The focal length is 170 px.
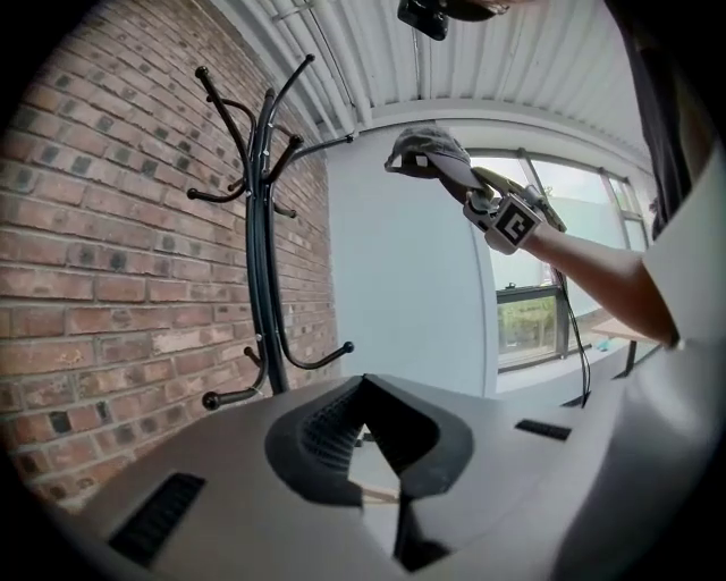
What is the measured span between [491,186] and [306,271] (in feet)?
2.874

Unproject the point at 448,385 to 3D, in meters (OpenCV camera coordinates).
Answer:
(0.608, 0.668, 1.049)

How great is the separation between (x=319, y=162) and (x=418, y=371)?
69.11 inches

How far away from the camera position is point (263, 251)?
0.870 feet

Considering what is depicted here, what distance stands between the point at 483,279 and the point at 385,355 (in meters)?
0.864

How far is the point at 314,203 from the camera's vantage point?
41.84 inches

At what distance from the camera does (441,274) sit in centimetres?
109.7

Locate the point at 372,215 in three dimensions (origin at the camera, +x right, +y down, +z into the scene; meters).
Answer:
(0.075, -0.569, 1.221)

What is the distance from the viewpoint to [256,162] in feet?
0.815

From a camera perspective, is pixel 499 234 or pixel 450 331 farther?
pixel 450 331

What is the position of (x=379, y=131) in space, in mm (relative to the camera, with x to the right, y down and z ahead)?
(156, -1485, 1246)

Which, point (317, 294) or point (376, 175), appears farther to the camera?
point (376, 175)

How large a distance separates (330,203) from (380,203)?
16.28 inches

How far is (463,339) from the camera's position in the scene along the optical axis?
104.7 cm

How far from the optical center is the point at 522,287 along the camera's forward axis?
3.891ft

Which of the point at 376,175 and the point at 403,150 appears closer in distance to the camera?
the point at 403,150

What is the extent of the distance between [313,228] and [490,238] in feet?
3.315

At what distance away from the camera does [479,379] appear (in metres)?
1.004

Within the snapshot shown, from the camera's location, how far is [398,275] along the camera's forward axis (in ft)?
3.806

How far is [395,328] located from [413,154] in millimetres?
1031

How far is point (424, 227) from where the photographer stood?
113.2cm

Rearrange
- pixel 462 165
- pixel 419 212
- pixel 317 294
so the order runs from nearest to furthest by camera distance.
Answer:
pixel 462 165, pixel 317 294, pixel 419 212

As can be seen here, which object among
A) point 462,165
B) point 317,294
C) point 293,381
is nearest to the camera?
point 462,165
